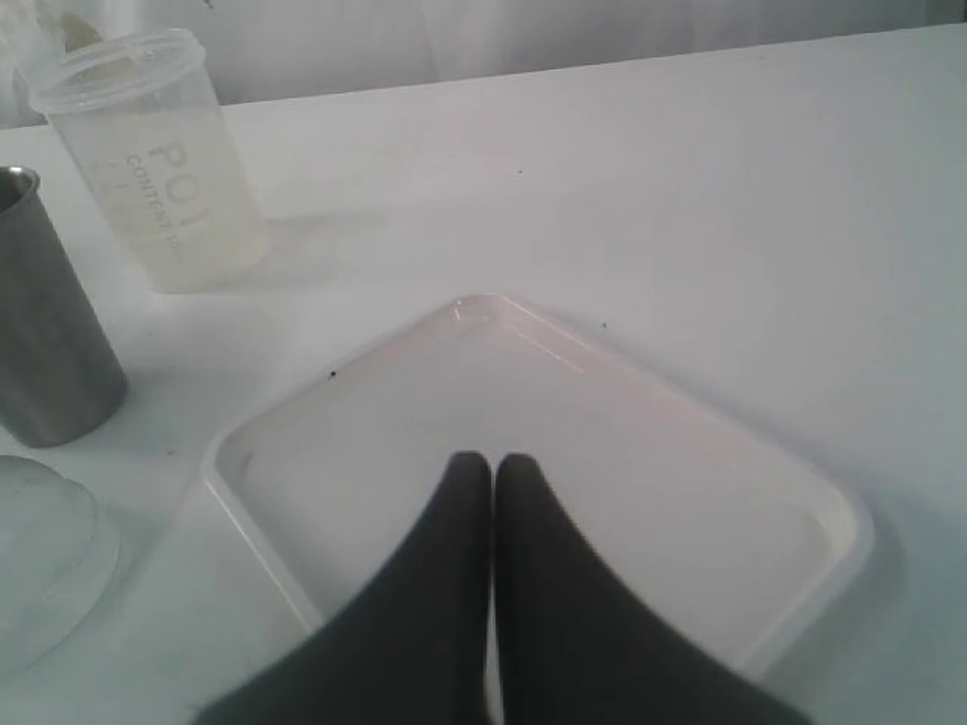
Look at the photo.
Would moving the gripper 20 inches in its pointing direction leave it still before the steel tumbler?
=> nope
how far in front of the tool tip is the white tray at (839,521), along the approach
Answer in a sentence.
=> Looking down the gripper's axis, the fingertips are behind the white tray by 5.3 inches.
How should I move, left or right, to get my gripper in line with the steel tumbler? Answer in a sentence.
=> From the hand's current position, the steel tumbler is to the left.
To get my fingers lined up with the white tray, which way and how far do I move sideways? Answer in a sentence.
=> With respect to the gripper tips, the lateral displacement of the white tray is 5.2 inches right.
